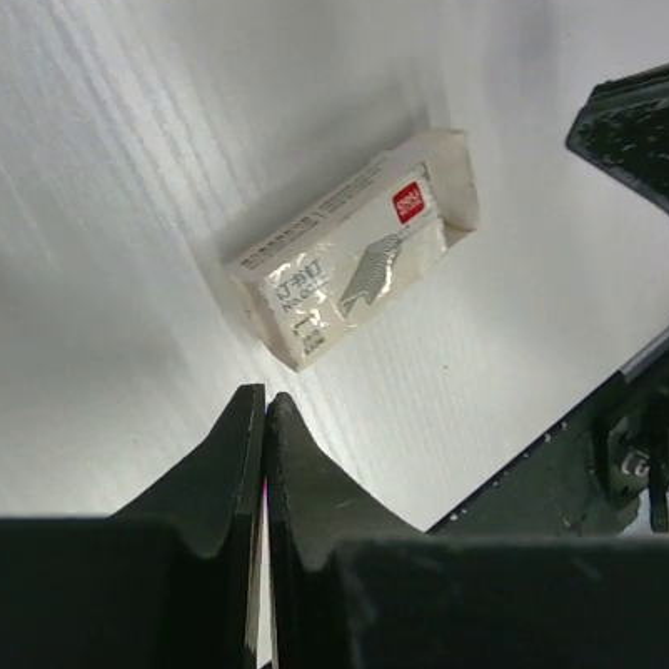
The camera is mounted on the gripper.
Which way should I jog the tool to line it up with the small cream staple box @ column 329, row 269, left or right?
right

find the forward offset of the small cream staple box from the fingertips along the approach axis
Measure in mm.
about 30 mm

